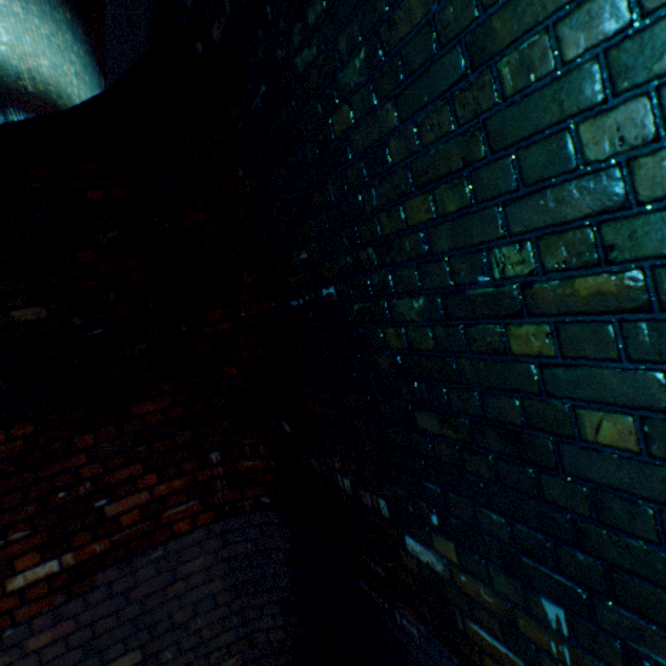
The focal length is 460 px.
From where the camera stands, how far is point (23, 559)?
2.82 meters

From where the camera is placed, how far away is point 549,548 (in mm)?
1184

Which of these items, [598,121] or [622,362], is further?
[622,362]

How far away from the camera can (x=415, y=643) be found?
2077 mm

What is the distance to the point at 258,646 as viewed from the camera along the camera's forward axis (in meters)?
3.39

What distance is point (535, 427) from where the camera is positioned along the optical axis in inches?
43.6

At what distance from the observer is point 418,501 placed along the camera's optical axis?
1.71m

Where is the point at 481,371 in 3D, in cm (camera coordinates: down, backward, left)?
(10, -122, -40)

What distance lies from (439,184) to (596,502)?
32.5 inches

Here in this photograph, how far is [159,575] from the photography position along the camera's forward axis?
10.3 ft

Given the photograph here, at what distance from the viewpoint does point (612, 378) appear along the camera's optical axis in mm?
894

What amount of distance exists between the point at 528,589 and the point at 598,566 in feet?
1.00

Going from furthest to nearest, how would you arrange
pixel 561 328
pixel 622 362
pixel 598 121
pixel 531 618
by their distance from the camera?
pixel 531 618, pixel 561 328, pixel 622 362, pixel 598 121

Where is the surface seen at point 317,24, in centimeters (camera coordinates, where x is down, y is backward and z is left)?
(-103, -144, 5)

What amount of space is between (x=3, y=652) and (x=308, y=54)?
11.6 ft

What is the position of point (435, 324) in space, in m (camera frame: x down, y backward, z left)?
(-0.03, -1.33, -0.30)

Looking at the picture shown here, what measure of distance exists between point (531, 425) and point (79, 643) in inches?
125

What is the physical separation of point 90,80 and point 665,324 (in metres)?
9.59

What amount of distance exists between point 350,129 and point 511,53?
65 centimetres

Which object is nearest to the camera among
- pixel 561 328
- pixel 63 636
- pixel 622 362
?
pixel 622 362

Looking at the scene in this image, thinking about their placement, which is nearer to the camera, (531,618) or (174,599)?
(531,618)

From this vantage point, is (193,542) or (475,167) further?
(193,542)

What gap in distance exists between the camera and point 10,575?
9.16 ft
